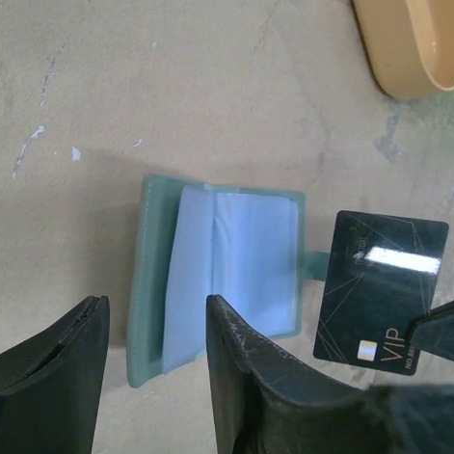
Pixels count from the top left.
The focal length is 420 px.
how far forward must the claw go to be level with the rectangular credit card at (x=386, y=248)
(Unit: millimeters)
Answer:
approx. 57 mm
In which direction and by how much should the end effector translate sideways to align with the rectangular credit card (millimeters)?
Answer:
right: 115 mm
